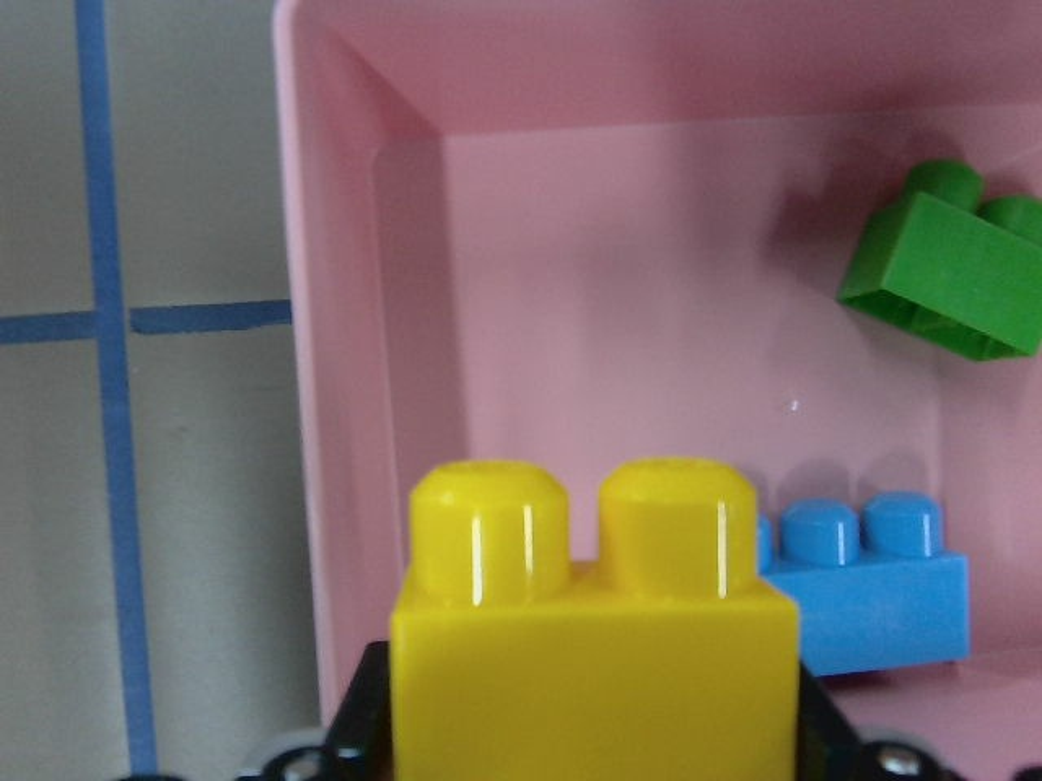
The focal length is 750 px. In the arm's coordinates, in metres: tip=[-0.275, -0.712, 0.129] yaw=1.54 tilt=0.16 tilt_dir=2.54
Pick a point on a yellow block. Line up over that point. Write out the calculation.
Yellow block: at (595, 653)
Where the gripper would land: (583, 664)
Gap right in the image ~ -0.003 m
Gap up in the image ~ 0.014 m
Image right, in the arm's axes = (cos(yaw), sin(yaw)) = (cos(1.54), sin(1.54)) = (0.031, 1.000)
Image up, in the arm's axes = (-sin(yaw), cos(yaw)) = (-1.000, 0.031)
Move = gap right * image right + gap up * image up = -0.003 * (0.031, 1.000) + 0.014 * (-1.000, 0.031) = (-0.014, -0.003) m
Target = tip + move = (-0.275, -0.712) + (-0.014, -0.003) = (-0.289, -0.715) m
Distance to move = sqrt((-0.014)**2 + (-0.003)**2) = 0.014 m
Lined up before moving (within 0.02 m)? 0.014 < 0.02, so yes
